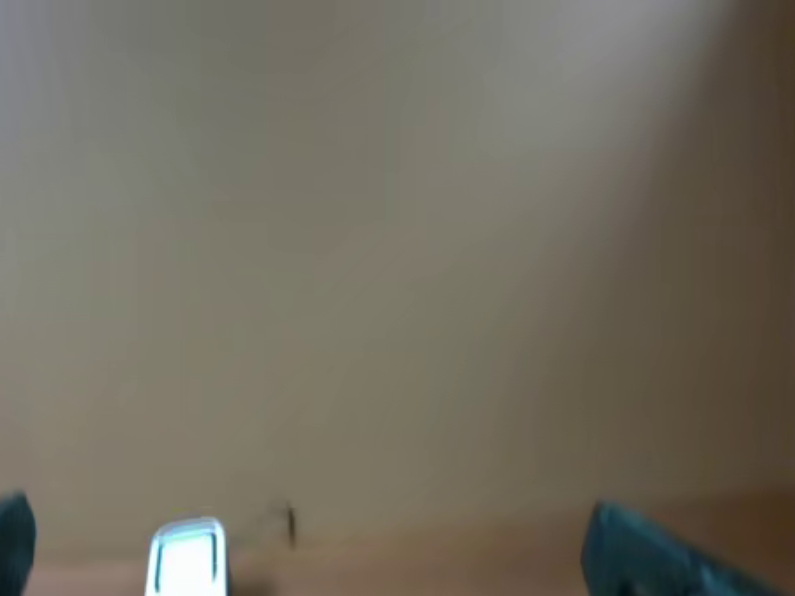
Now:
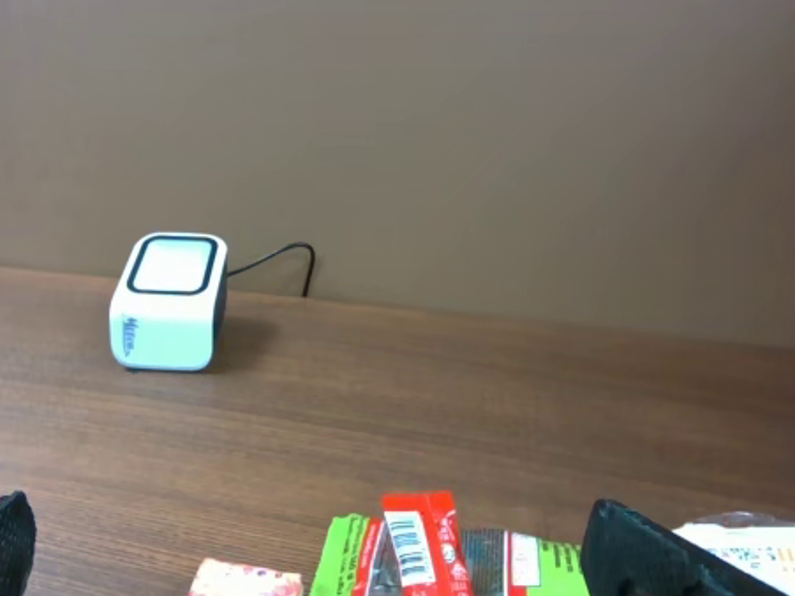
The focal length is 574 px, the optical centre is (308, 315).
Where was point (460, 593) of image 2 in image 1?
out of view
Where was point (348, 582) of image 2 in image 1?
out of view
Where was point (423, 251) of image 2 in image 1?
[378, 491]
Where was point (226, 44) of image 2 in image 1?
[196, 374]
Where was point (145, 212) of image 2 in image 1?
[148, 494]
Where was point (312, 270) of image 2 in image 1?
[294, 528]
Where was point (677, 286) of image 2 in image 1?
[576, 480]
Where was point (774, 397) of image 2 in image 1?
hidden
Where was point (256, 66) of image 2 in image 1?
[221, 385]
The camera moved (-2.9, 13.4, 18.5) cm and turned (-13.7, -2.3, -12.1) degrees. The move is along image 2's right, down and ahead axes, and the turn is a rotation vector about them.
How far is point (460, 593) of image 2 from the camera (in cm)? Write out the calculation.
Same point in image 1: out of view, so can't triangulate
Depth ≈ 23.3 cm
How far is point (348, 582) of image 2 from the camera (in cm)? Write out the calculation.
Same point in image 1: out of view, so can't triangulate
Depth ≈ 28.9 cm
